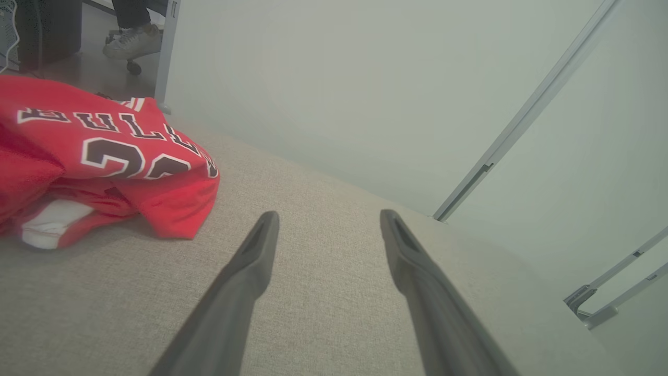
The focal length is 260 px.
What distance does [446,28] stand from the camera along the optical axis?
65.3 cm

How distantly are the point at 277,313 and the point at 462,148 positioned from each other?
806mm

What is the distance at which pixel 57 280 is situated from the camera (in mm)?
180

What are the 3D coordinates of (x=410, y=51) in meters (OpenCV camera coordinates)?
(0.204, -0.398, 0.681)

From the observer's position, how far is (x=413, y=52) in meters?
0.683

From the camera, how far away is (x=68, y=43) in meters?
1.235

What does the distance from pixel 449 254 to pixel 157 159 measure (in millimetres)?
459

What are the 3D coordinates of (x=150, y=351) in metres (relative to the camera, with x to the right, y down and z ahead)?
(-0.130, 0.107, 0.176)

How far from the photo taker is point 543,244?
1.066 metres

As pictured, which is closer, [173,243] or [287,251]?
[173,243]

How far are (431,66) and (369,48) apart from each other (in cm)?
18.1

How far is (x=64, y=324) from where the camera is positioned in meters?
0.165

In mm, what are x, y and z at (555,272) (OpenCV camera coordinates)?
(1030, 337, 1164)

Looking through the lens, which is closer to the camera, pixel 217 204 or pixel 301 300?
pixel 301 300

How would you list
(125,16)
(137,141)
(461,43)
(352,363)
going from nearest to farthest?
(137,141) → (352,363) → (461,43) → (125,16)

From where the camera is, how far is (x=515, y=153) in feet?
2.769

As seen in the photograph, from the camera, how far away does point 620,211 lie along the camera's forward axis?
97.4cm

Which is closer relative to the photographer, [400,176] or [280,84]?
[280,84]

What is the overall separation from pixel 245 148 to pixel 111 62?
168.2 centimetres

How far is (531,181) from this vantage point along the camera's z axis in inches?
35.60

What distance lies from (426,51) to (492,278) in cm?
58.4

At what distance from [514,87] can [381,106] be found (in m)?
0.390

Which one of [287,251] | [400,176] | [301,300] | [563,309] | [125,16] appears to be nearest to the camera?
[301,300]
